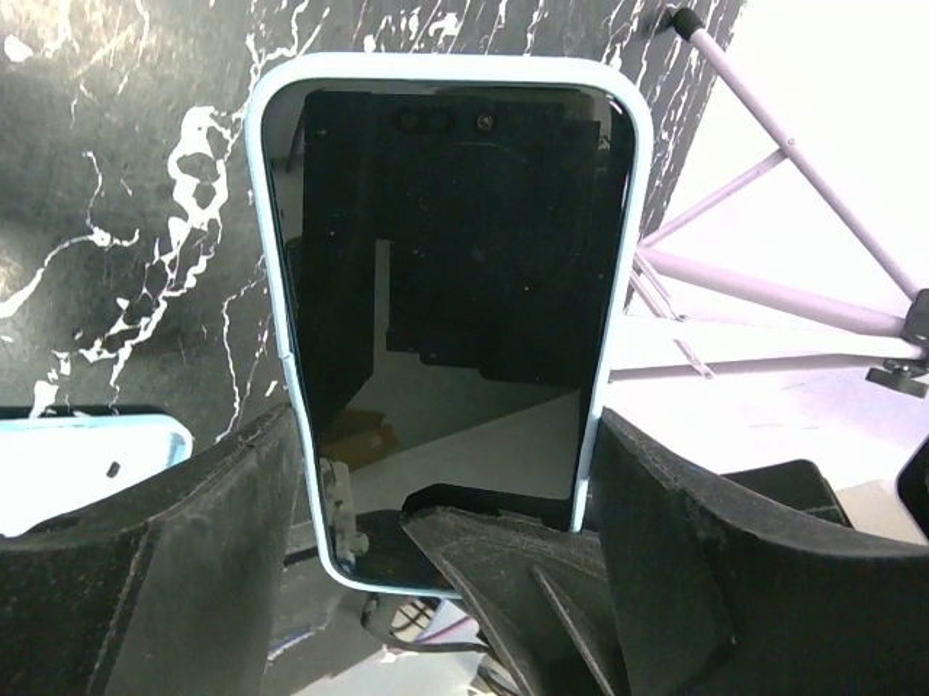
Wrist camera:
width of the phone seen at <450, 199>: 7.5 cm
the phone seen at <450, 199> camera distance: 11.5 cm
